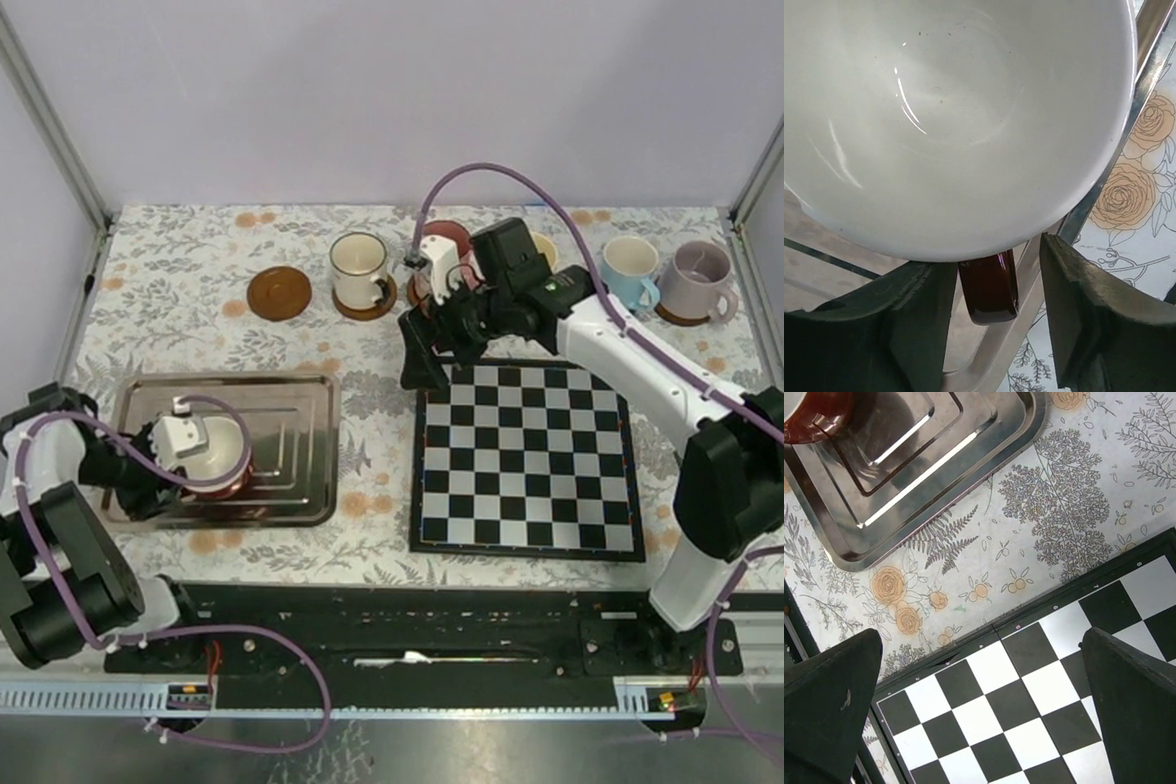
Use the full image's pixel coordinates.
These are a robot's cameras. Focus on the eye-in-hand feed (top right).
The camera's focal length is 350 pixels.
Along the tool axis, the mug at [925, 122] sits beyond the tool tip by 2.7 centimetres.
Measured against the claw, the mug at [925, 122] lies left.
